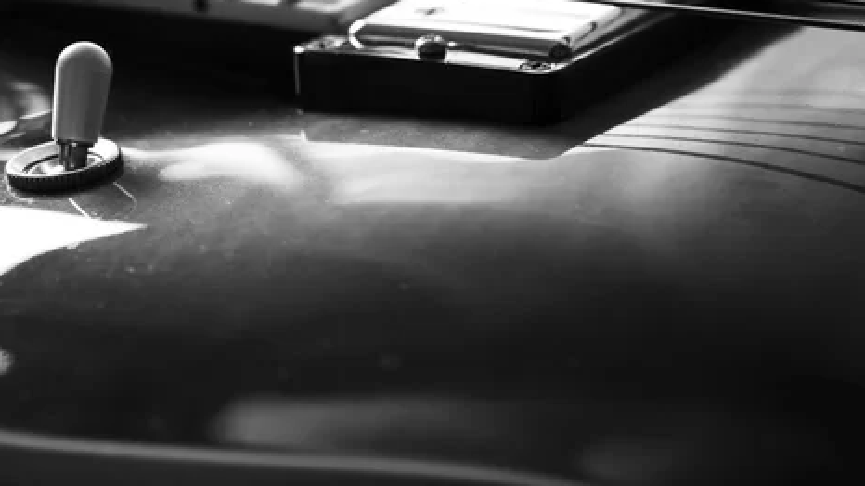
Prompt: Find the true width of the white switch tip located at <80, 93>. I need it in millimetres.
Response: 10 mm.

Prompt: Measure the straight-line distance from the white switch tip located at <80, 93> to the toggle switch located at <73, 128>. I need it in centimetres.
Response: 0.7 cm.

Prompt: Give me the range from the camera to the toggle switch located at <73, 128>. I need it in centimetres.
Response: 39.6 cm.

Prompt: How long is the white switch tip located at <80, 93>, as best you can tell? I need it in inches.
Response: 0.7 in.

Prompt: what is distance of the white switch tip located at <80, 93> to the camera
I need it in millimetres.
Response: 397 mm.

